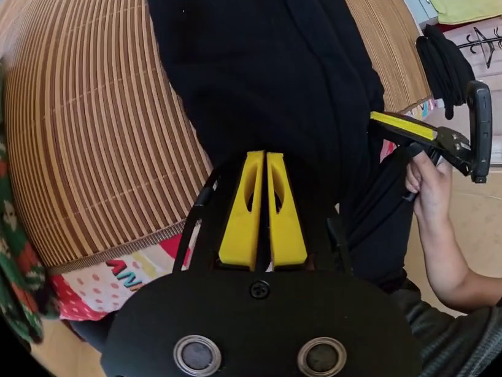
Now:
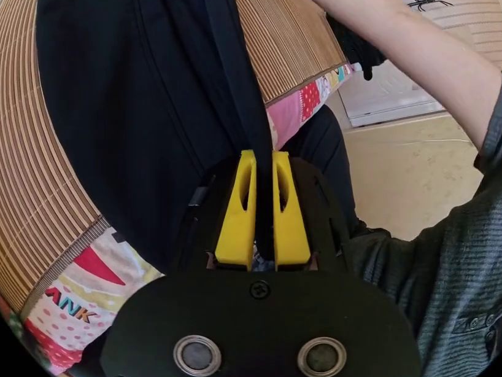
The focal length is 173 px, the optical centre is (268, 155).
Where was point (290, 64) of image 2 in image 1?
[385, 95]
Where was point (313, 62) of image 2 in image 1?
[403, 94]
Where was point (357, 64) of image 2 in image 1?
[440, 100]
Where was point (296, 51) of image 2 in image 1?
[390, 82]
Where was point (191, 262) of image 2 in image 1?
on the gripper
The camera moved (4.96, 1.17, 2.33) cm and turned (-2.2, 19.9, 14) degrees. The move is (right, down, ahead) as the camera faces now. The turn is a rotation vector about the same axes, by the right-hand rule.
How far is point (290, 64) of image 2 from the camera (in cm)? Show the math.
In image 1: (385, 95)
Lens distortion: too large to triangulate
Depth ≈ 36.9 cm
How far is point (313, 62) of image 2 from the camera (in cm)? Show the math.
In image 1: (403, 94)
Lens distortion: too large to triangulate
Depth ≈ 46.2 cm
